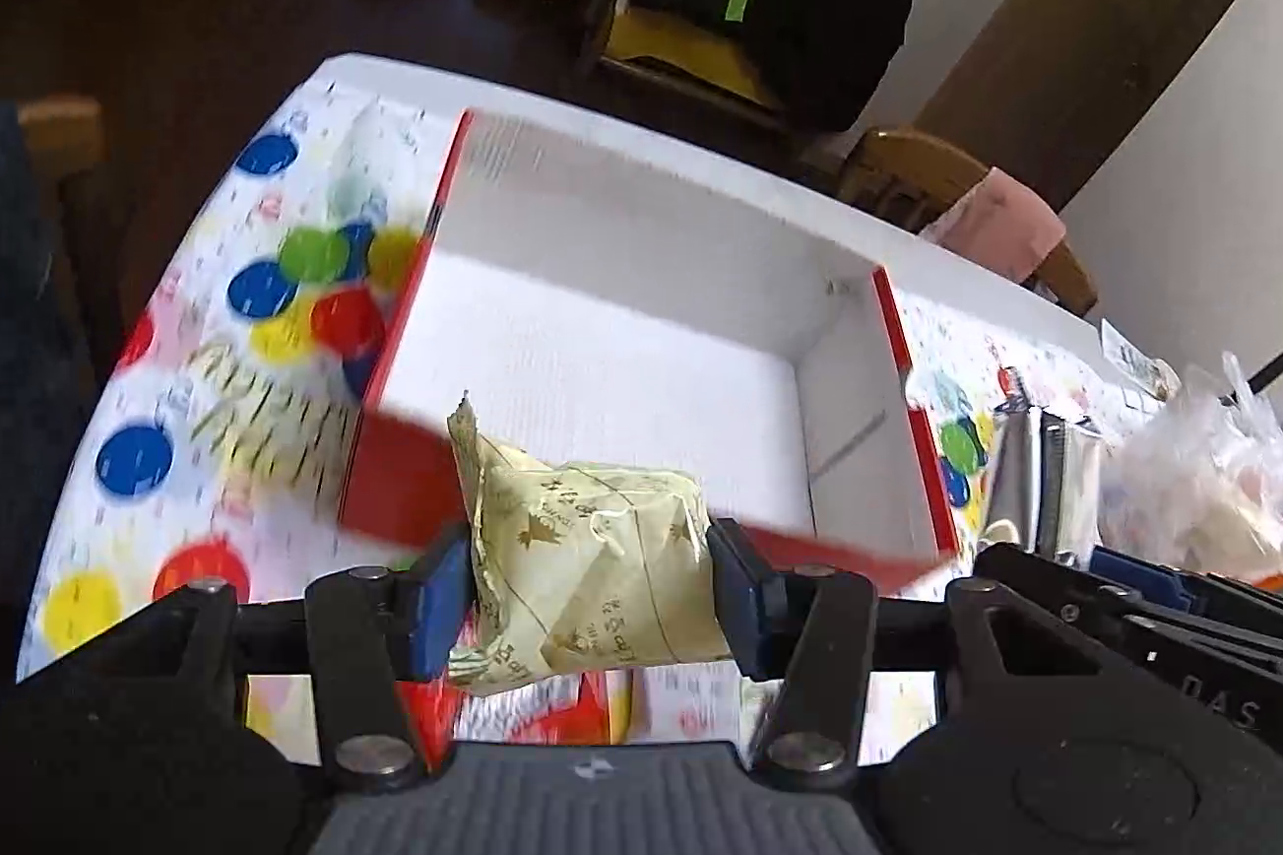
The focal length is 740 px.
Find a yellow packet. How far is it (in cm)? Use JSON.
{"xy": [590, 559], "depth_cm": 13.5}
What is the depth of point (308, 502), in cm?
32.9
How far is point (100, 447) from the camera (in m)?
0.30
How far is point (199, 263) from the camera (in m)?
0.39
